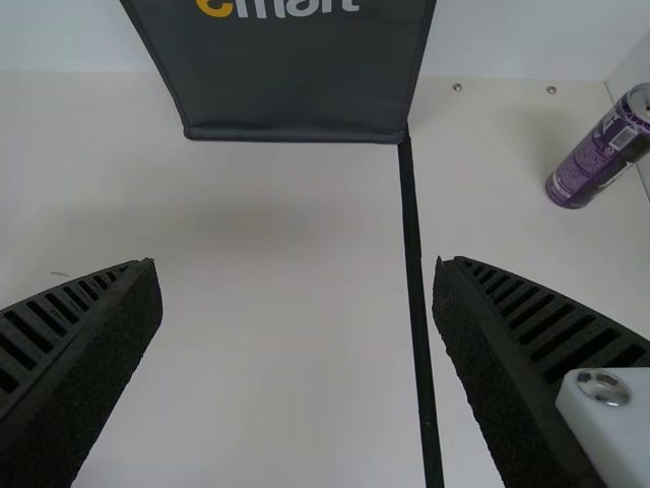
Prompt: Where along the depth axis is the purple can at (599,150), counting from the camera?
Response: about 416 millimeters

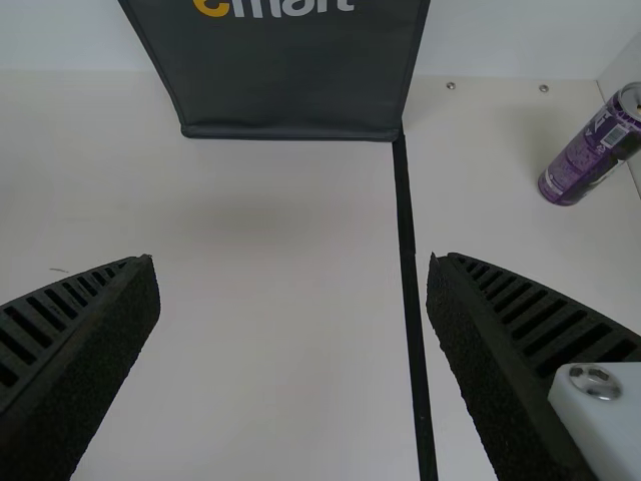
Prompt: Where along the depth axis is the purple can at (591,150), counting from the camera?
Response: about 418 millimeters

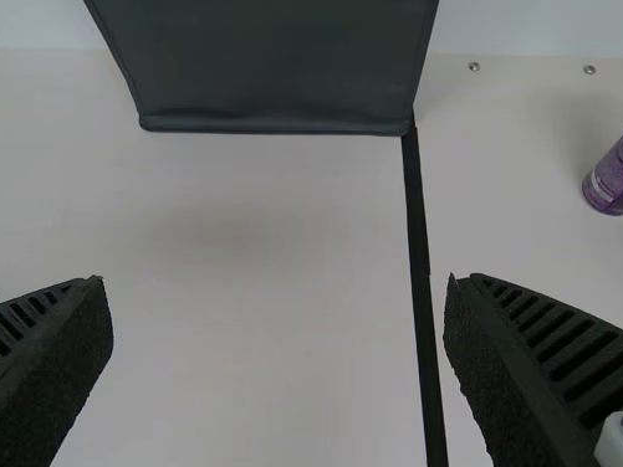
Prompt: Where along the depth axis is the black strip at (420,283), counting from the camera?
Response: about 466 millimeters

